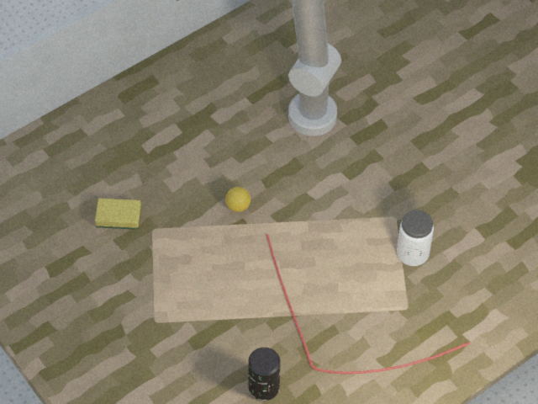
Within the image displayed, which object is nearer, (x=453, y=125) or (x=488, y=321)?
(x=488, y=321)

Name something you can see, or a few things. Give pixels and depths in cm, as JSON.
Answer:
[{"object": "sponge", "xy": [118, 214], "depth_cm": 342.5}, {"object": "jar", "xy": [414, 237], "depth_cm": 329.1}]

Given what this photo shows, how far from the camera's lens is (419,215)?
130.30 inches

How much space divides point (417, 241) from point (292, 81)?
0.480 metres

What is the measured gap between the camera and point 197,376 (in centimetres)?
322.8

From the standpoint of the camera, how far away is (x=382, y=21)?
12.431 feet

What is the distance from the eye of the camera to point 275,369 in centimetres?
310.3

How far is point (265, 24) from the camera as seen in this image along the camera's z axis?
3780 mm

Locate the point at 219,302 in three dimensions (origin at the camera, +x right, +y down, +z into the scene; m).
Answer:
(-0.108, 0.220, 3.330)

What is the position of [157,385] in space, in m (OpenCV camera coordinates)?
(-0.236, 0.389, 3.215)

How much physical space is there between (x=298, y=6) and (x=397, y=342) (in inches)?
29.75

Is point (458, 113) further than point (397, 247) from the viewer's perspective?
Yes

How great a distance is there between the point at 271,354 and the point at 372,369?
0.252 metres

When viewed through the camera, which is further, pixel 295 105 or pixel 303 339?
pixel 295 105

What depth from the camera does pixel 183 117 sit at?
142.37 inches

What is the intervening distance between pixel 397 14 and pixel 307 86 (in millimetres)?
471

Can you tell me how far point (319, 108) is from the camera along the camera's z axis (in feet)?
11.620

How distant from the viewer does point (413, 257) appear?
3.352m
